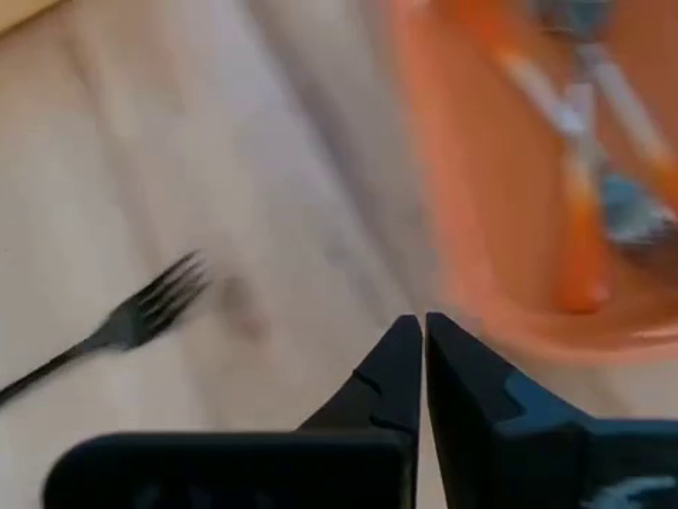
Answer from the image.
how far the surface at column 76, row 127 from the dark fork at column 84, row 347 Straight-line distance, the surface at column 76, row 127 to the dark fork at column 84, row 347: 12.0 cm.
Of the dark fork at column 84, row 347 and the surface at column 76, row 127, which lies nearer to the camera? Out of the dark fork at column 84, row 347 and the surface at column 76, row 127, closest to the camera is the dark fork at column 84, row 347.
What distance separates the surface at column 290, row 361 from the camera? In camera coordinates, the surface at column 290, row 361 has a depth of 19.7 cm.
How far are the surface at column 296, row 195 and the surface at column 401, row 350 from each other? The straight-line distance between the surface at column 296, row 195 and the surface at column 401, row 350 is 14.4 cm.
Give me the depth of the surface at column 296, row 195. The surface at column 296, row 195 appears at a camera distance of 21.6 cm.
